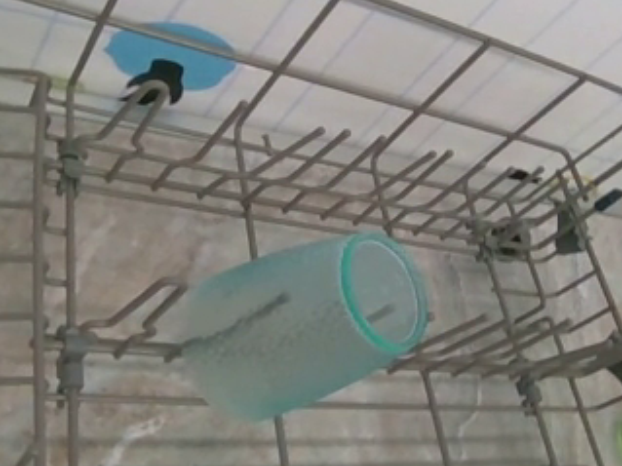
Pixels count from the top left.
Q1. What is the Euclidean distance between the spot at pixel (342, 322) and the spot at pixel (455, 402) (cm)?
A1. 23.8 centimetres

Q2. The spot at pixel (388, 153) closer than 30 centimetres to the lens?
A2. no

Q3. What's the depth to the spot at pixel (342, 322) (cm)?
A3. 31.2 centimetres

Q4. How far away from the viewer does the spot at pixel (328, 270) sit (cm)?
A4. 31.7 centimetres

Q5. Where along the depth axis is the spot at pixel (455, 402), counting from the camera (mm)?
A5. 520 millimetres

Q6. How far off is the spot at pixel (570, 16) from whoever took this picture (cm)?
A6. 56.9 centimetres

